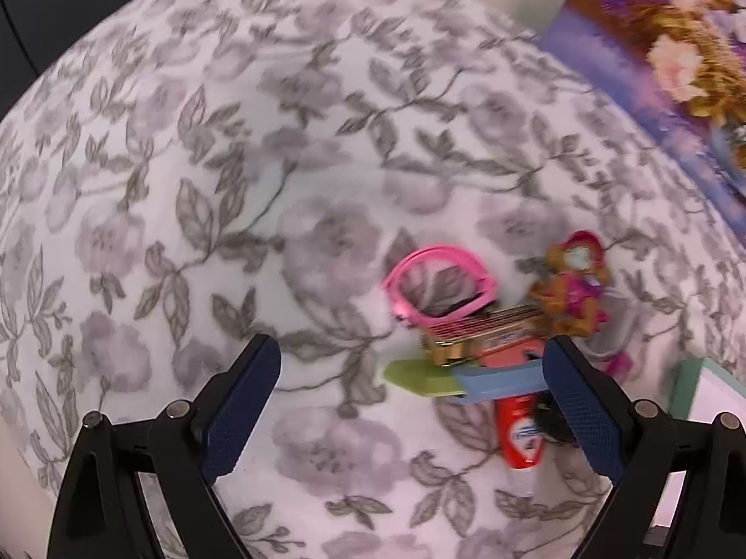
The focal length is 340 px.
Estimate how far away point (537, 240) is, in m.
0.239
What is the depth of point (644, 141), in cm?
32.5
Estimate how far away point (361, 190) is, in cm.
21.6
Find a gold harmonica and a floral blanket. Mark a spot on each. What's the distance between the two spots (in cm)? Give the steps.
Gold harmonica: at (455, 342), depth: about 16.6 cm
Floral blanket: at (224, 167), depth: about 20.8 cm
Gap in the image plane: about 18.3 cm
Depth gap = 20.8 - 16.6 = 4.2 cm
Distance = sqrt(gap in the image plane^2 + depth gap^2) = sqrt(18.3^2 + 4.2^2) = 18.8 cm
